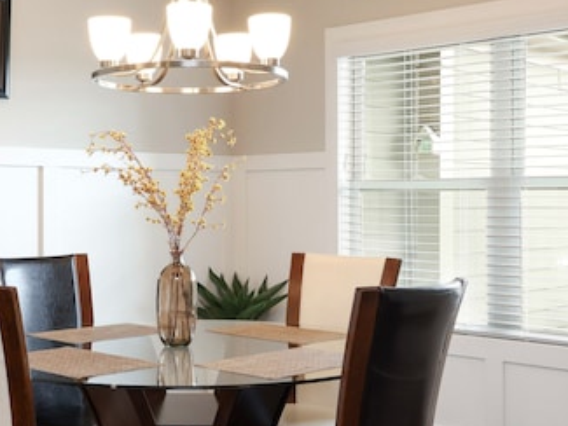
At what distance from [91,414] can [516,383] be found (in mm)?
1967

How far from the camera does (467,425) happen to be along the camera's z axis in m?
4.45

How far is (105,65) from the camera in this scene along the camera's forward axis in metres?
2.87

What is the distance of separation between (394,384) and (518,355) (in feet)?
6.87

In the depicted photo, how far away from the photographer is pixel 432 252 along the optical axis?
15.2ft

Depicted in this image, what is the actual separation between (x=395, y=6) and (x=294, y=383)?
105 inches

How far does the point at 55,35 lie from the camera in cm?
445

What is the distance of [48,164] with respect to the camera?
4412 mm

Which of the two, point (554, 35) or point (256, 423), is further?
point (554, 35)

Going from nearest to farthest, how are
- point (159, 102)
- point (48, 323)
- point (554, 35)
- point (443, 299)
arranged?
1. point (443, 299)
2. point (48, 323)
3. point (554, 35)
4. point (159, 102)

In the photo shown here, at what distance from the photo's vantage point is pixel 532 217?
4.29 m

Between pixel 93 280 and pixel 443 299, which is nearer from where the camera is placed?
pixel 443 299

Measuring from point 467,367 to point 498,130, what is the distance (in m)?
1.05

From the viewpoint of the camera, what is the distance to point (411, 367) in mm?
2352

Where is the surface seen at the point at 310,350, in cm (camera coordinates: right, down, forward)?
(7, 39, 286)

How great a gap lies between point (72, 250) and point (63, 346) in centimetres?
169

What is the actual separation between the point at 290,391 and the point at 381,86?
1.92m

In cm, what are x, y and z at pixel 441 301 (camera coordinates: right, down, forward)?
(37, 21, 237)

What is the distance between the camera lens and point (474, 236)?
4481mm

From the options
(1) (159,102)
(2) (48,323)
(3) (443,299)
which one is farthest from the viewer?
(1) (159,102)

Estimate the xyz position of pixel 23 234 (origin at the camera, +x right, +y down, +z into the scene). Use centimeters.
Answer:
(-117, 10, 435)

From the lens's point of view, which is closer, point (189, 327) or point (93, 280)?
point (189, 327)

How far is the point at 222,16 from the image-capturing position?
5312mm
